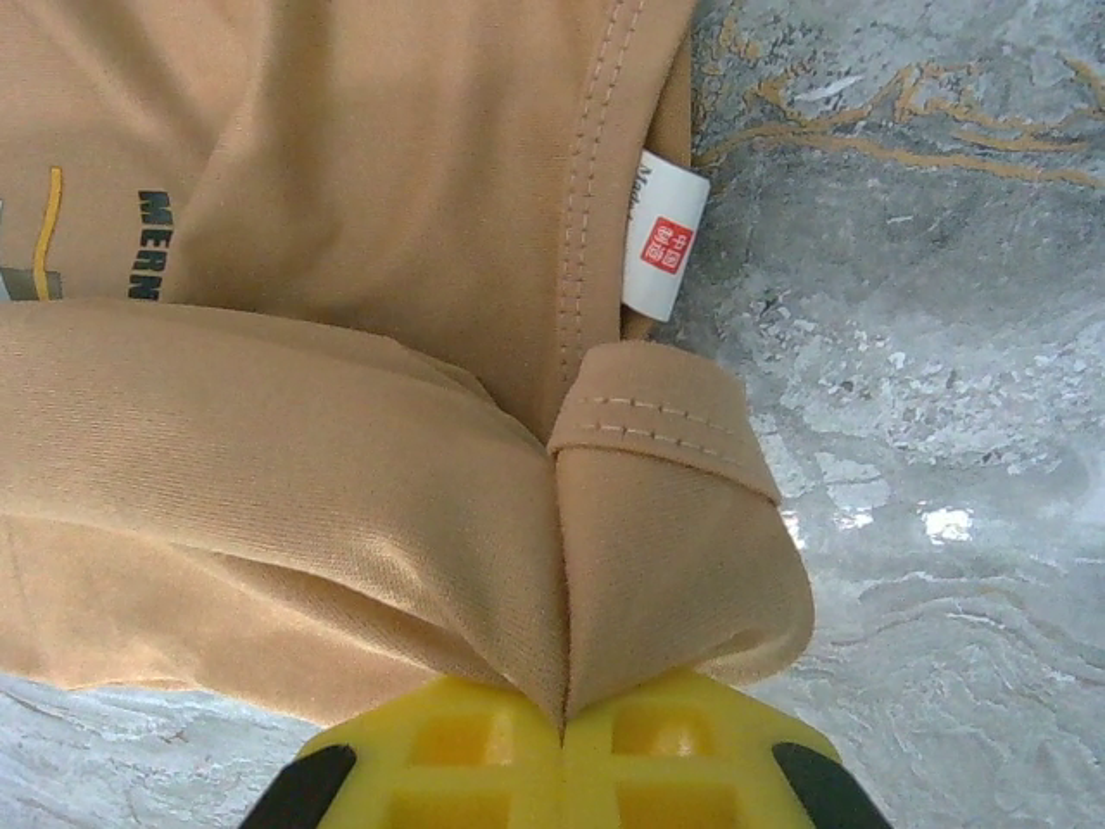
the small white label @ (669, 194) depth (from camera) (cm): 12
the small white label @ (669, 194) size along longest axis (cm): 3
